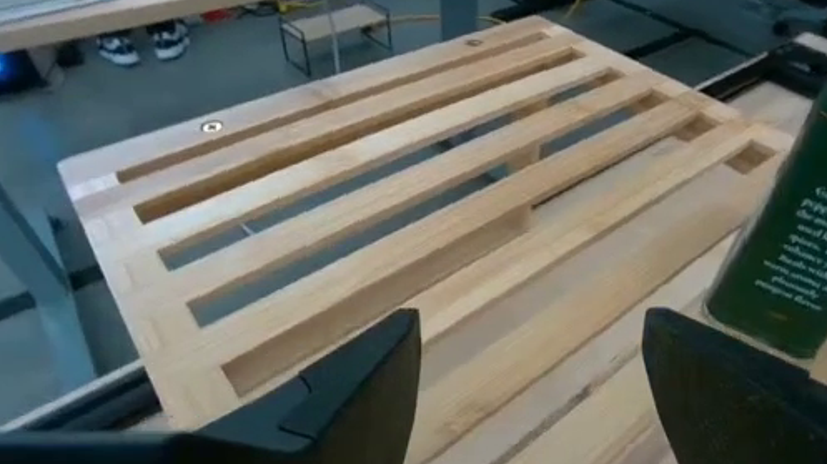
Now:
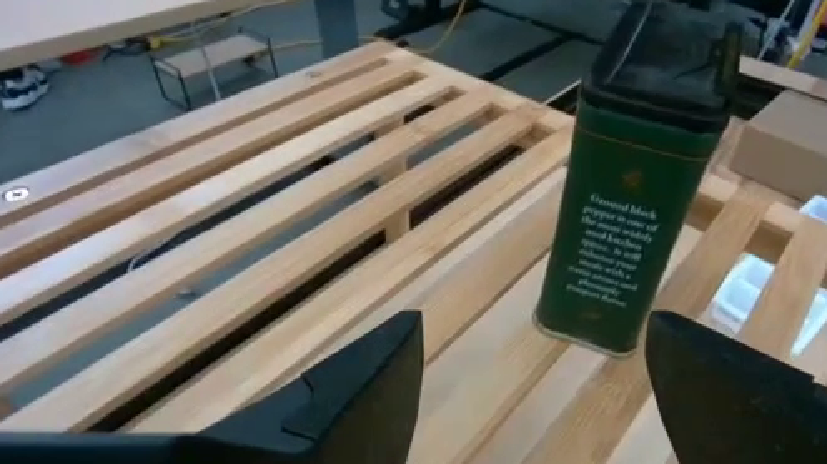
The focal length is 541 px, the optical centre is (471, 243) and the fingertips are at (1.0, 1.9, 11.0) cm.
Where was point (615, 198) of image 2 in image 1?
out of view
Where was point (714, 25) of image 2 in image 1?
out of view
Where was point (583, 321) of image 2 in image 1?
[765, 321]
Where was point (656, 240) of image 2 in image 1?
out of view
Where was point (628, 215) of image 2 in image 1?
out of view
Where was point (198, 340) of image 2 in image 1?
[373, 281]
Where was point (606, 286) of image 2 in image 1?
[804, 287]
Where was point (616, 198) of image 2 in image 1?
out of view
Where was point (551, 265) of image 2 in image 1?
[740, 257]
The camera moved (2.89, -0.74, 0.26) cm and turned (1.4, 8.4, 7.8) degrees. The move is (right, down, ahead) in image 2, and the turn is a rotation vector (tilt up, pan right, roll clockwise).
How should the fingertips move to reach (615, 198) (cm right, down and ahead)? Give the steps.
Match in image 1: out of view, so can't triangulate
Depth by eye ≈ 12.7 cm
Right of the camera = (x - centre x) * depth / focal length = (615 - 471) * 12.7 / 541 = 3.4 cm
Down from the camera = (y - centre y) * depth / focal length = (198 - 243) * 12.7 / 541 = -1.1 cm
Offset = (right, down, depth) - fingertips = (3.4, -1.1, 12.7) - (1.0, 1.9, 11.0) = (2.4, -3.0, 1.7) cm
Would the fingertips close on that exact spot? no
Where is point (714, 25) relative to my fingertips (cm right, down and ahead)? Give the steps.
Match in image 1: out of view, so can't triangulate
Depth by eye ≈ 13.8 cm
Right of the camera = (x - centre x) * depth / focal length = (714 - 471) * 13.8 / 541 = 6.2 cm
Down from the camera = (y - centre y) * depth / focal length = (25 - 243) * 13.8 / 541 = -5.6 cm
Offset = (right, down, depth) - fingertips = (6.2, -5.6, 13.8) - (1.0, 1.9, 11.0) = (5.2, -7.5, 2.8) cm
Would the fingertips close on that exact spot? no
